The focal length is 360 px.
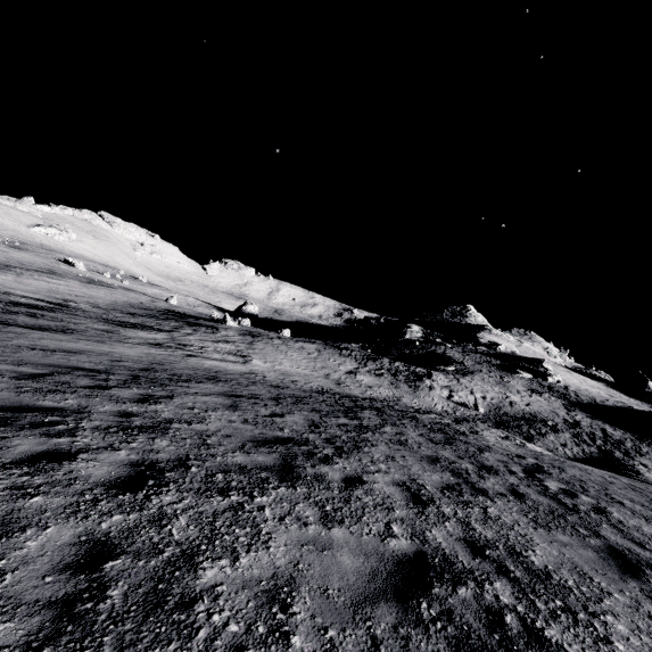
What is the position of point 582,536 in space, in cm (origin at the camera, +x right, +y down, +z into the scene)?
(427, 352, 594)

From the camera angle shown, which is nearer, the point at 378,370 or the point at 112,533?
the point at 112,533

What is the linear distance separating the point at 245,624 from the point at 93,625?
0.90 meters

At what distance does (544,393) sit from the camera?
38088 mm

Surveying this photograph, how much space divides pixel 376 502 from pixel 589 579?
2.73 m

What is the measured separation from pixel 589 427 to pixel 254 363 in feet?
79.9

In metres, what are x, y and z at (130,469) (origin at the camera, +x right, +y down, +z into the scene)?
(-2.32, 1.71, 4.39)

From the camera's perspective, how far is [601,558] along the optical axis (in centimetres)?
520

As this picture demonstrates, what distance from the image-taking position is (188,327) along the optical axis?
28.4 metres

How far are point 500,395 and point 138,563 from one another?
3222 cm

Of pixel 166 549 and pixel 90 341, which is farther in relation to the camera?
pixel 90 341

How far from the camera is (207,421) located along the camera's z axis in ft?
24.3

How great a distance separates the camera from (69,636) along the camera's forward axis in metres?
2.08

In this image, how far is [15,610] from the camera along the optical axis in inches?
85.4

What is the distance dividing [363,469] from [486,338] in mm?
60995

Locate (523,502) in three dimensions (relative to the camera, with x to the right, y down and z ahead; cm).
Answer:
(395, 352, 712)

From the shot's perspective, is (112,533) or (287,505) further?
(287,505)

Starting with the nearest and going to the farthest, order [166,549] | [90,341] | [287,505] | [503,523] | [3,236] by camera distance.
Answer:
[166,549]
[287,505]
[503,523]
[90,341]
[3,236]

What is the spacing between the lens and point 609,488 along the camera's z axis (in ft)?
36.0

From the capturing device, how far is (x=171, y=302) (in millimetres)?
50465

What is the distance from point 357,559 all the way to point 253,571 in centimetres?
112

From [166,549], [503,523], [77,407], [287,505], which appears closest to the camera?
[166,549]

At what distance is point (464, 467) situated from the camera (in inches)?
353
